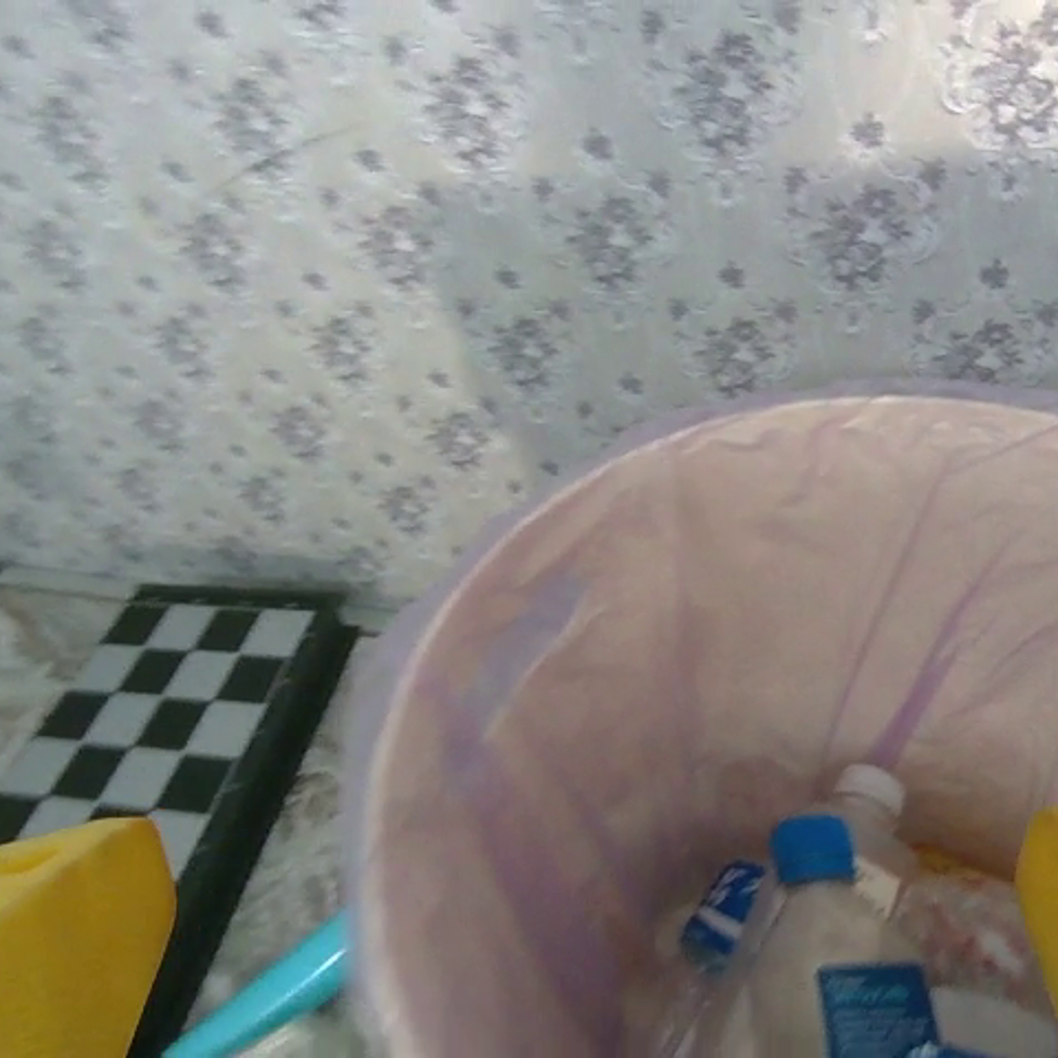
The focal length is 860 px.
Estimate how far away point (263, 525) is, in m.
0.655
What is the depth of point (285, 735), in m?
0.561
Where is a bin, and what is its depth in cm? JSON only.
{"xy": [1008, 596], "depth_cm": 32.0}
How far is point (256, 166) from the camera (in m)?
0.436
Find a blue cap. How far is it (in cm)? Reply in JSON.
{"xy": [812, 847], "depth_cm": 31.9}
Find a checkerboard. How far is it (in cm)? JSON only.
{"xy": [184, 726], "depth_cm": 56.3}
